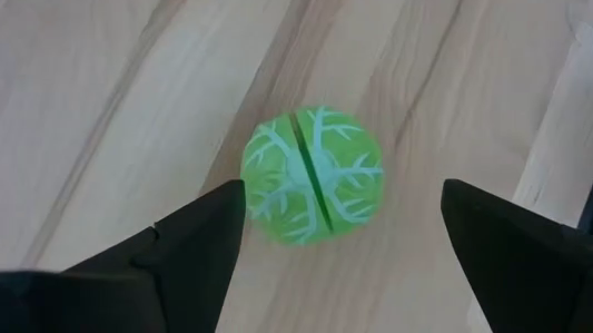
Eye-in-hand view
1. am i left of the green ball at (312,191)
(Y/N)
N
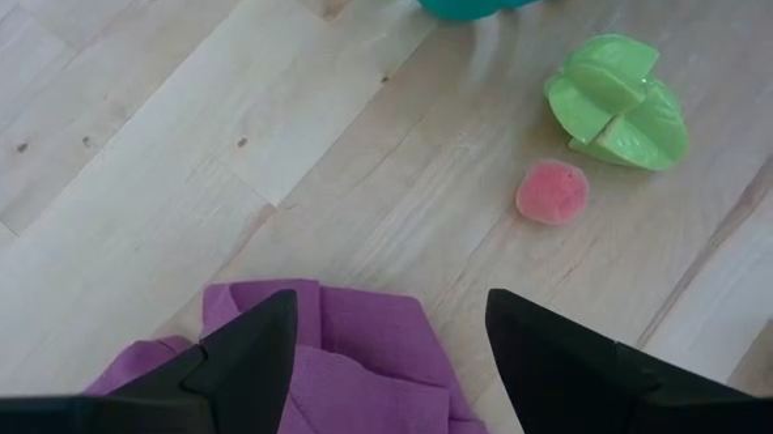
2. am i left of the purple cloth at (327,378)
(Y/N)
N
